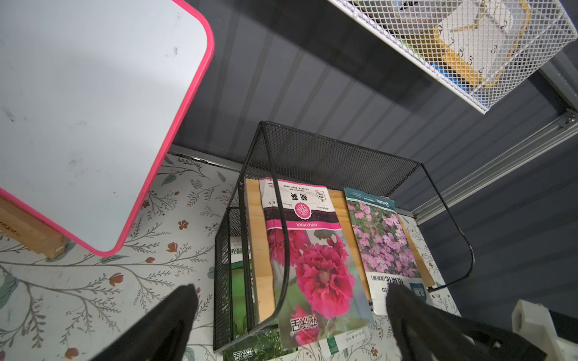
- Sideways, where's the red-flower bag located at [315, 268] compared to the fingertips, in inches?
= right: 1.2
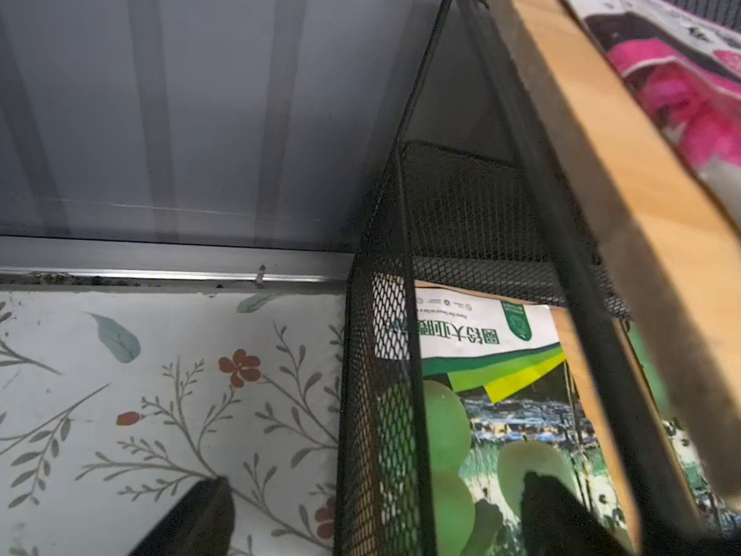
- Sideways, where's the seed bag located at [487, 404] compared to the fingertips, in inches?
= right: 2.4
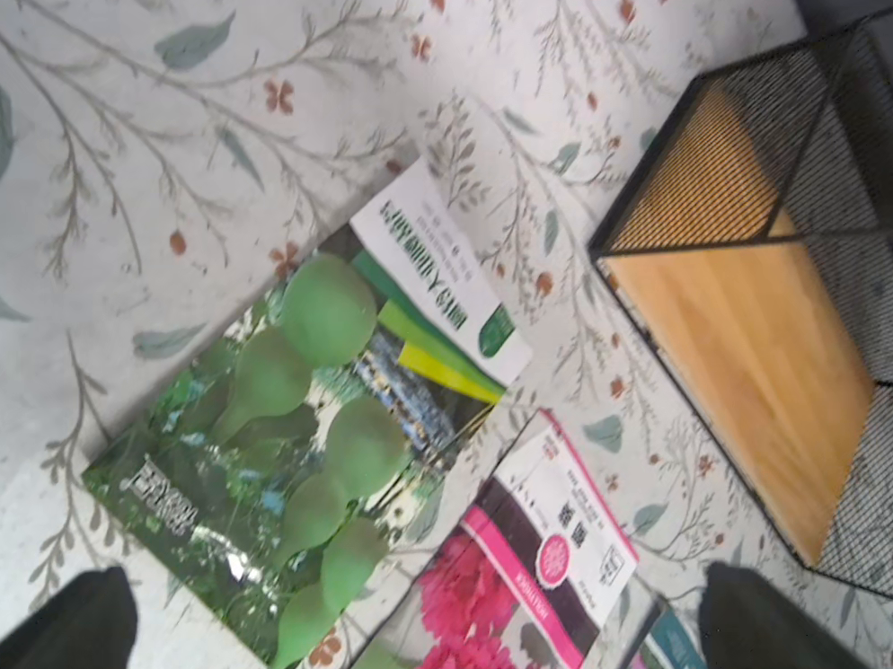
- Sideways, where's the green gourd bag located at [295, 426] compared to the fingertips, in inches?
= left: 1.8
